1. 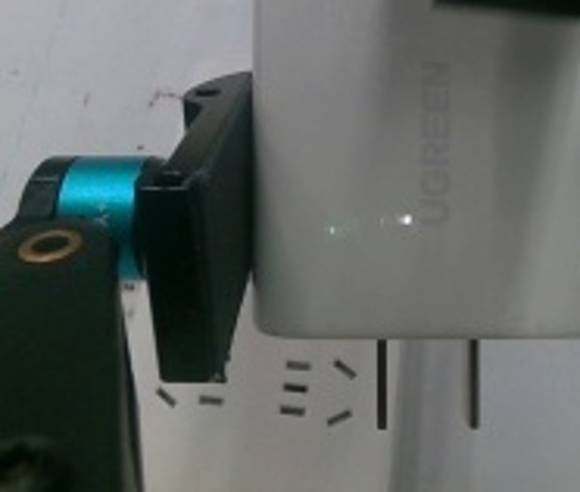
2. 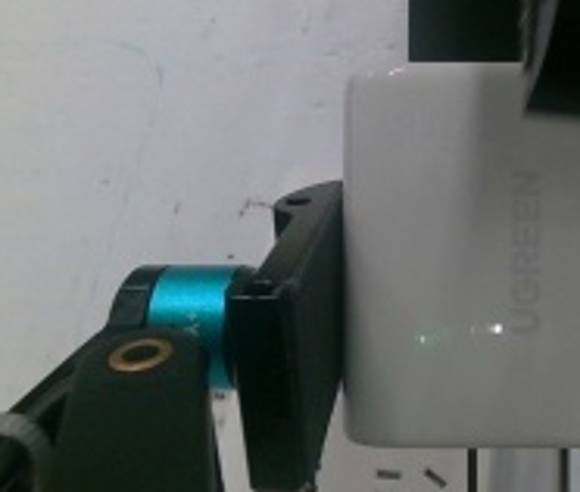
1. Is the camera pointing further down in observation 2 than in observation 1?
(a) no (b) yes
a
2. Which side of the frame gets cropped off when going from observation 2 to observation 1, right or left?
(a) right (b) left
b
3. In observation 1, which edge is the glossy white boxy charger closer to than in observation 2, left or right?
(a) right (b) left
b
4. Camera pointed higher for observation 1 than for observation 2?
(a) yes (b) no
b
